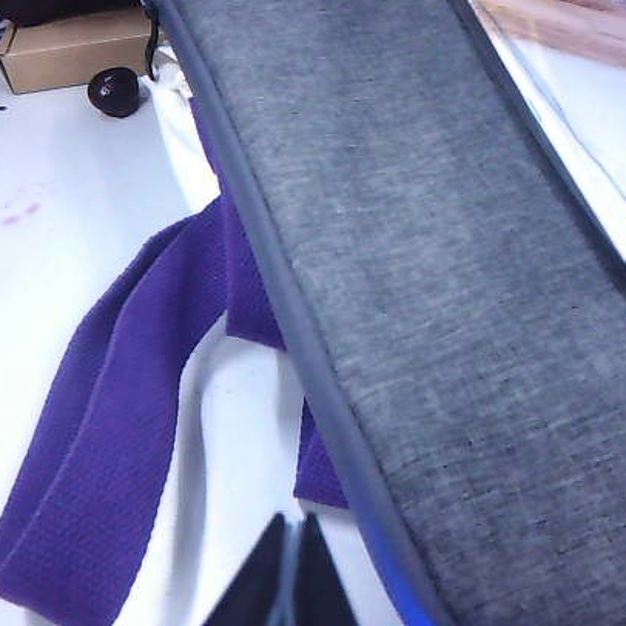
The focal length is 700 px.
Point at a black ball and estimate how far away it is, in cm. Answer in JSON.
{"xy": [114, 91], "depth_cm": 41.2}
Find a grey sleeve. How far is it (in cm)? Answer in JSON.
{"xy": [475, 270], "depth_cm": 18.2}
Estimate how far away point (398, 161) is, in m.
0.22
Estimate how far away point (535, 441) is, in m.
0.14
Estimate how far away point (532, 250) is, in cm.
18.6
